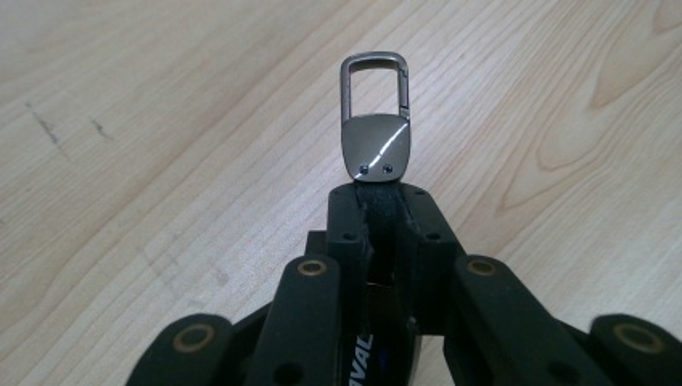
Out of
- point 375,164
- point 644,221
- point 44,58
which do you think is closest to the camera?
point 375,164

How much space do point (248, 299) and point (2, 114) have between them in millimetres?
162

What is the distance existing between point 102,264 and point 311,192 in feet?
0.342

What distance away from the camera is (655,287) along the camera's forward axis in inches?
6.05

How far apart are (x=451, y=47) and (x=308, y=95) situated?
0.256 ft

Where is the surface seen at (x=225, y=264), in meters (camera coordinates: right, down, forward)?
(-0.053, 0.033, 0.162)

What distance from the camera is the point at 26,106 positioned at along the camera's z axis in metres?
0.181

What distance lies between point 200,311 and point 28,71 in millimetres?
159

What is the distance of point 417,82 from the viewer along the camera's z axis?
0.177m

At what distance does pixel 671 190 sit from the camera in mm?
162

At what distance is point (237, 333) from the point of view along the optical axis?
0.063m

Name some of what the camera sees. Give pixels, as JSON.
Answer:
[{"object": "grey metal keychain clip", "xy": [375, 113]}]

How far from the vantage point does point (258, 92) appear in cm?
17.8

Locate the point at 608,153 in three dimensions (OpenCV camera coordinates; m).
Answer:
(0.129, -0.019, 0.167)

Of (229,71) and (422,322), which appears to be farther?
(229,71)

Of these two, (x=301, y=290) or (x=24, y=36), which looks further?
(x=24, y=36)

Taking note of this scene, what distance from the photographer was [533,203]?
0.534 ft

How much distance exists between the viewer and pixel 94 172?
6.78 inches
